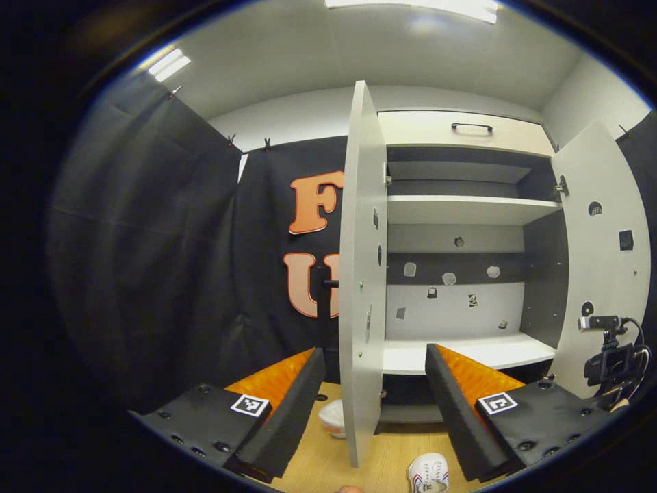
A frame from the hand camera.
Which one is more in the foreground, point column 230, row 219 or point column 293, row 107? -> point column 230, row 219
What's the front-to-back distance from point column 445, row 370 to point column 185, row 207, relative to the camera in centimetres? Leave out the unit. -> 71.6
Estimate the distance between the camera and point column 297, row 335. (in centimetres) Leave out the unit. -> 99.6
How far from the camera would you say point column 514, row 257 is in centimetres? Leave out the unit. -> 59.3
Tell me the distance from the viewpoint to point column 435, row 186. (in centimetres) Leave out the unit. -> 72.7
Measure the straight-line distance from point column 293, row 107 to point column 514, row 257. (in centimetres) Leave out the unit. -> 263.6
